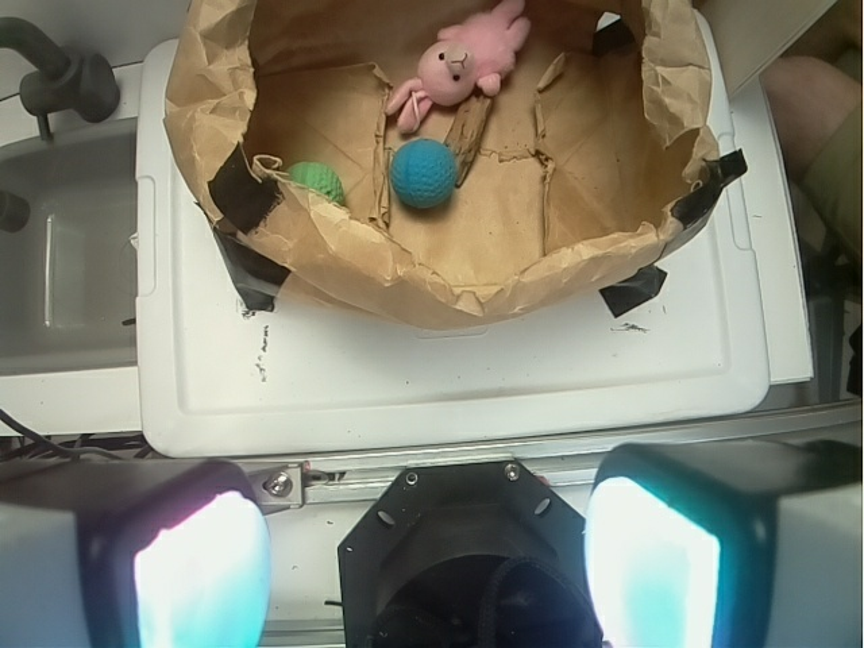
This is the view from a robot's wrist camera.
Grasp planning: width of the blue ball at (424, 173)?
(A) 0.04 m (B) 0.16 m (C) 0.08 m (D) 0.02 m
A
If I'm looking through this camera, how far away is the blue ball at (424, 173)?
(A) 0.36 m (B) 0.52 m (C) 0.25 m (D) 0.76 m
C
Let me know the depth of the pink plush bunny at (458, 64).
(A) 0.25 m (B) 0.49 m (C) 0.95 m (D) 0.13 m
A
